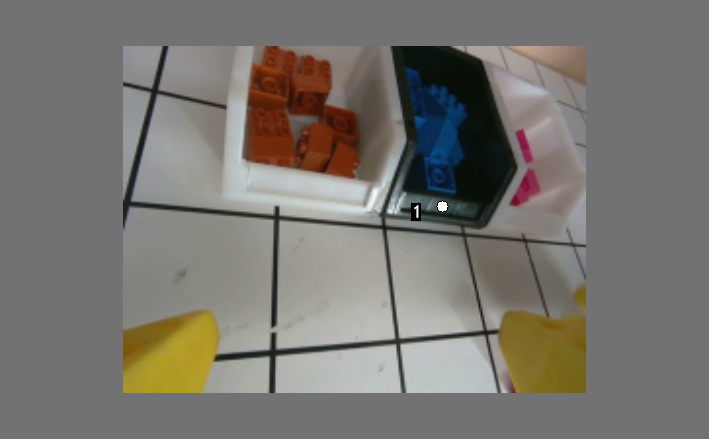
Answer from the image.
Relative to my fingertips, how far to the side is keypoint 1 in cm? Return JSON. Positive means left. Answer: {"left_cm": -7.8}
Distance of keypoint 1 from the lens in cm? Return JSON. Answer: {"estimate_cm": 25.8}
